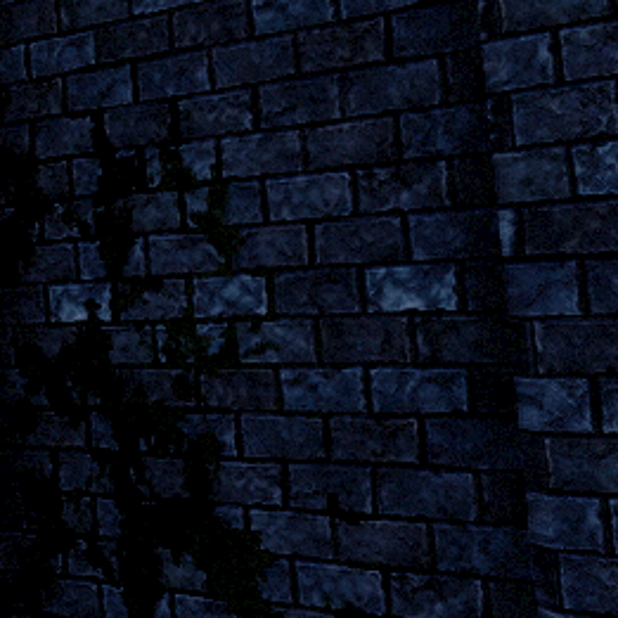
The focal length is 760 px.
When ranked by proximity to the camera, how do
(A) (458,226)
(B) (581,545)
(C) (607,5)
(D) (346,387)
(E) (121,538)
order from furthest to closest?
(E) (121,538), (D) (346,387), (A) (458,226), (B) (581,545), (C) (607,5)

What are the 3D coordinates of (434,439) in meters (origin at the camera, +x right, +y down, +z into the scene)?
(0.45, 0.47, 3.06)

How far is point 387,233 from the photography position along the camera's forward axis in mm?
3006

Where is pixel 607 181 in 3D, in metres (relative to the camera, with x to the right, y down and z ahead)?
(0.92, -0.42, 2.51)

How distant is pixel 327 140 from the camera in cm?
302

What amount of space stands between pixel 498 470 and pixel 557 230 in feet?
3.12

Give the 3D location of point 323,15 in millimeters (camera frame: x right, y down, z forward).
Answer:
(53, -1190, 2954)

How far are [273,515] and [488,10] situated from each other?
6.96ft

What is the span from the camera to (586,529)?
8.78ft

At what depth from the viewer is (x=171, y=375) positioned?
334 centimetres

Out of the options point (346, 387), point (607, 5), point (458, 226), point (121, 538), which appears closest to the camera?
point (607, 5)

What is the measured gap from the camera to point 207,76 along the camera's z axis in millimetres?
3117

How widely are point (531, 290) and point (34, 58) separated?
7.90ft

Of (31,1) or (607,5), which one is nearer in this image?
(607,5)

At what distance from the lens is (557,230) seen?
8.43 ft

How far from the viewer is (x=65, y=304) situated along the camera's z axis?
11.3 feet

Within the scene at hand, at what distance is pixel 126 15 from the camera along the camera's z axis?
3180 millimetres

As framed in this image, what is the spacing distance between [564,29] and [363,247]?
41.6 inches

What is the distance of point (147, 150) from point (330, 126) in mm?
828

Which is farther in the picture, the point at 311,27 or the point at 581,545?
the point at 311,27

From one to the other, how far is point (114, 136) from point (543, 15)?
5.97 feet

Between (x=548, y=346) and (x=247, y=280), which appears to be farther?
(x=247, y=280)

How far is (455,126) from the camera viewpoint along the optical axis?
2884 mm
